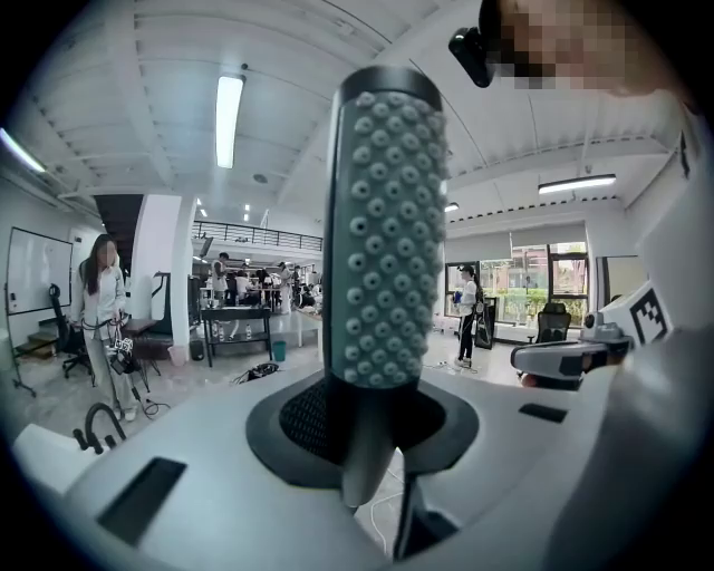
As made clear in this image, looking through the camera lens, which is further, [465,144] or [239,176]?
[239,176]

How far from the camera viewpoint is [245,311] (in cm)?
216.0

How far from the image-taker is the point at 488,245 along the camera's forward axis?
137.49 inches

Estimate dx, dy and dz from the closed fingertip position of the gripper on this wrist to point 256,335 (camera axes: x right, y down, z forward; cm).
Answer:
(-163.9, 81.2, 232.6)

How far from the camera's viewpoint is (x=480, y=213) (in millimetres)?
3154

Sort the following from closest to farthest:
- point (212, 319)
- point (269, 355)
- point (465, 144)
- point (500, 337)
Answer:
point (465, 144) → point (212, 319) → point (269, 355) → point (500, 337)

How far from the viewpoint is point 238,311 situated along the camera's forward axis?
210.3 cm

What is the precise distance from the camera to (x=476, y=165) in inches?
67.46

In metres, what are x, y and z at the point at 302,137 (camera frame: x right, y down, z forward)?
(-0.601, -1.613, 1.500)

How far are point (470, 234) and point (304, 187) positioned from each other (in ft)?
12.97

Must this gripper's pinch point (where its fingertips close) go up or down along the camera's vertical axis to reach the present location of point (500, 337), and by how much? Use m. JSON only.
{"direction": "down", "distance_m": 1.183}

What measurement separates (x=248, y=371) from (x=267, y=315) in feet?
2.83

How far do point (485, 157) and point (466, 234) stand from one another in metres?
2.54

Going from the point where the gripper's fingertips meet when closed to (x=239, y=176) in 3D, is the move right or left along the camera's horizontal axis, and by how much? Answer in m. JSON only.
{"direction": "left", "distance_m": 1.834}

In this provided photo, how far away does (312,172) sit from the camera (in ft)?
7.15

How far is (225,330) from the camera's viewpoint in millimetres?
2185

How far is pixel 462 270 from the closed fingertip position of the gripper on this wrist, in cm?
268.4

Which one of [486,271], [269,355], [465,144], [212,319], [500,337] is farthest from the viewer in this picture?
[486,271]

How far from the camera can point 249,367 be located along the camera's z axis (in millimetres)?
2033

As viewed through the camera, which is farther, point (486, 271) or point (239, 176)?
point (486, 271)

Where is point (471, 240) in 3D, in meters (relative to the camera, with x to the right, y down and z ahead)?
(2.943, -1.070, 3.799)

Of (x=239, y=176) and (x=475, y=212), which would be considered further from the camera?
(x=475, y=212)

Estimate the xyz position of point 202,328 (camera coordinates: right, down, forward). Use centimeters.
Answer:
(-275.1, 83.4, 233.9)

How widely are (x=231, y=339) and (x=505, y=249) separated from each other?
571.5cm

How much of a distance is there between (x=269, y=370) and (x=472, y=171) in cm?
382.6

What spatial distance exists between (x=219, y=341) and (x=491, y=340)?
15.499 feet

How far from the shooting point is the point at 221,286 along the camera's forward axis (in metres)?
3.12
